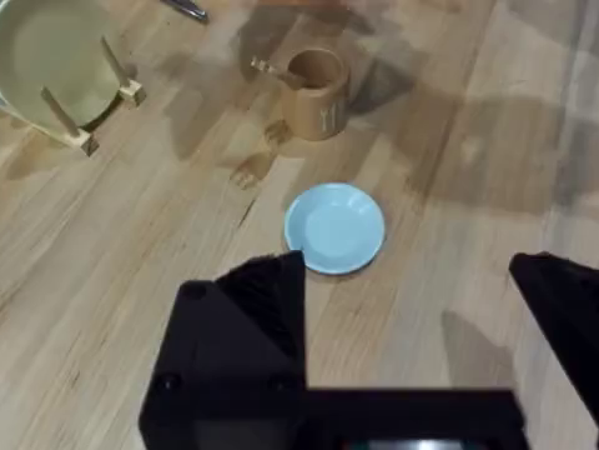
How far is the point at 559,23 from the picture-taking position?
0.462 m

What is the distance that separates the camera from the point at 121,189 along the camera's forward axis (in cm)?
39.4

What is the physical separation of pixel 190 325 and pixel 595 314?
118 mm

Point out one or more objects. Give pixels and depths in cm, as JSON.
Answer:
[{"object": "plate rack", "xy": [64, 116], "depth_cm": 38.2}]

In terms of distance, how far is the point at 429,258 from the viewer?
35.2 cm

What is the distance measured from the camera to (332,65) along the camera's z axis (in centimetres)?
38.4

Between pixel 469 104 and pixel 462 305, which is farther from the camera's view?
pixel 469 104

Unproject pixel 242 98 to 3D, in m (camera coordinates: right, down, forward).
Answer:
(-0.054, -0.121, 0.435)

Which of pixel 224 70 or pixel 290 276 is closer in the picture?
pixel 290 276

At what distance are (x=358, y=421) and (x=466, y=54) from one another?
0.442m

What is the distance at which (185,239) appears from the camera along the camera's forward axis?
0.370 m

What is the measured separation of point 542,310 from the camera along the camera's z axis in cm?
15.5

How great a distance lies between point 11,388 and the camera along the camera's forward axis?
0.322 m

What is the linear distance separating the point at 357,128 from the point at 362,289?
0.504ft

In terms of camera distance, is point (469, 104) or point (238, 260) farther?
point (469, 104)

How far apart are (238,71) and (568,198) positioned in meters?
0.319

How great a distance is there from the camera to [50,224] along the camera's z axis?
38.1 cm

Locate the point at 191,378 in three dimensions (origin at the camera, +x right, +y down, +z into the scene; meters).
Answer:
(-0.026, 0.037, 0.109)
